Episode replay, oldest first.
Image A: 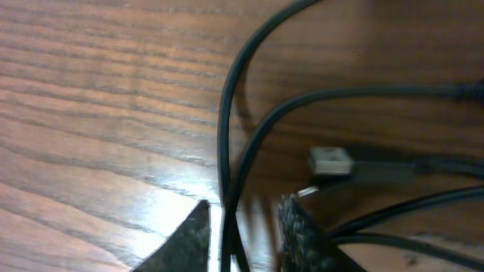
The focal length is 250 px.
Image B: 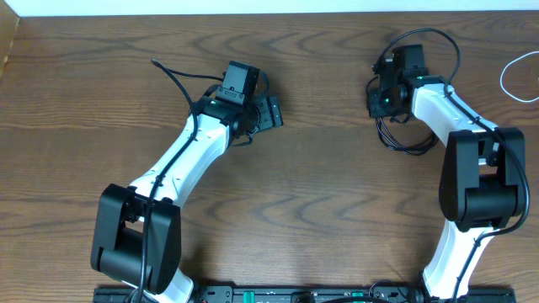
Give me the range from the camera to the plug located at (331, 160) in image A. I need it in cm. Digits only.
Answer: 9.8
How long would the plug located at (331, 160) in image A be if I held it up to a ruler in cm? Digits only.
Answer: 4.2
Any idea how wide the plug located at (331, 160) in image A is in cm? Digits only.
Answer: 1.5
